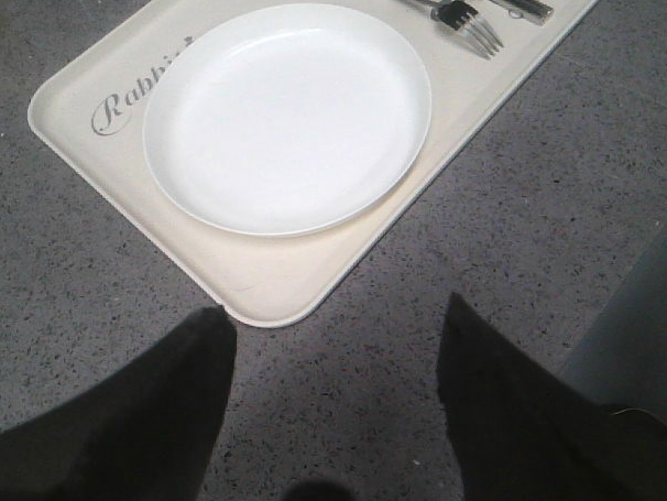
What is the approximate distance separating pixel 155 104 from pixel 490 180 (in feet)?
0.730

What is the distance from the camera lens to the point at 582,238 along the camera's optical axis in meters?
0.300

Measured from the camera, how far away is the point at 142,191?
13.74 inches

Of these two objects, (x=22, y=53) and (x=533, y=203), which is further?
(x=22, y=53)

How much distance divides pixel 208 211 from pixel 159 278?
4.8 centimetres

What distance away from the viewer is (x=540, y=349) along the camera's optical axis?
0.911ft

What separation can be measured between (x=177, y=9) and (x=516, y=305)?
338 mm

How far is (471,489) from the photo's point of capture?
0.344ft

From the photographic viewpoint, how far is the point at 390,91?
0.354m

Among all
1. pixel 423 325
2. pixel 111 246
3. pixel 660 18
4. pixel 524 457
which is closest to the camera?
pixel 524 457

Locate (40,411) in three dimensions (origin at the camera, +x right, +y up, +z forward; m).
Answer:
(-0.157, -0.085, 0.296)

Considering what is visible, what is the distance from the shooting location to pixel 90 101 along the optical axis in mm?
390

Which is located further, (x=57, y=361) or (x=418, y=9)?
(x=418, y=9)

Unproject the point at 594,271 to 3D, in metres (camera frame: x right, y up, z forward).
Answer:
(0.140, -0.011, 0.291)

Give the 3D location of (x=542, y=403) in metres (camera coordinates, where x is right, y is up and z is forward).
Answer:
(0.031, -0.022, 0.081)

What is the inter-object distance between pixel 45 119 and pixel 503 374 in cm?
39.0

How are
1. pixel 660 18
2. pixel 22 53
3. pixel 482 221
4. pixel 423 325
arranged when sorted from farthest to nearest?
pixel 22 53
pixel 660 18
pixel 482 221
pixel 423 325

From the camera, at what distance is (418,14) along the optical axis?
1.270ft

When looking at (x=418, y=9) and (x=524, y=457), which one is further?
(x=418, y=9)

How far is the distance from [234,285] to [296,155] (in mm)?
93

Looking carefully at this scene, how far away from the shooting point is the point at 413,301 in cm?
29.7

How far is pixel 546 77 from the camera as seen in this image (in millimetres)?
350

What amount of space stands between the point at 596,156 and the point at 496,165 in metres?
0.057
